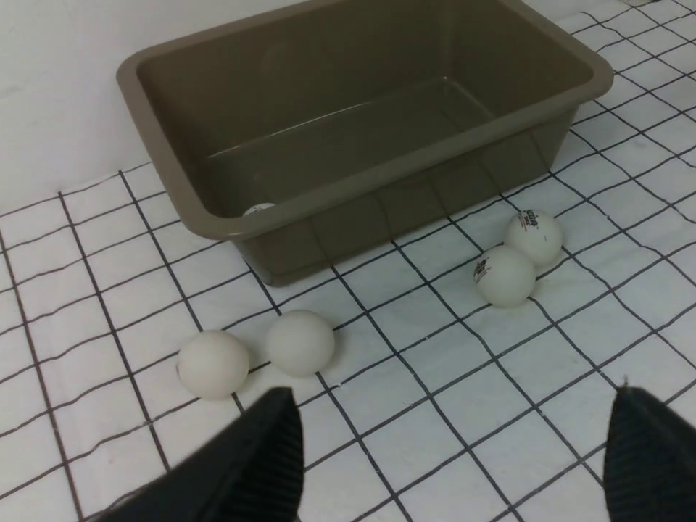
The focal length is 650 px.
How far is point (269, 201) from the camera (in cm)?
49.0
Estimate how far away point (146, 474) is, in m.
0.359
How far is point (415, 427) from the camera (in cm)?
37.3
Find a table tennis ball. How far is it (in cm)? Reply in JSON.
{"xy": [213, 367], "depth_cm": 37.1}
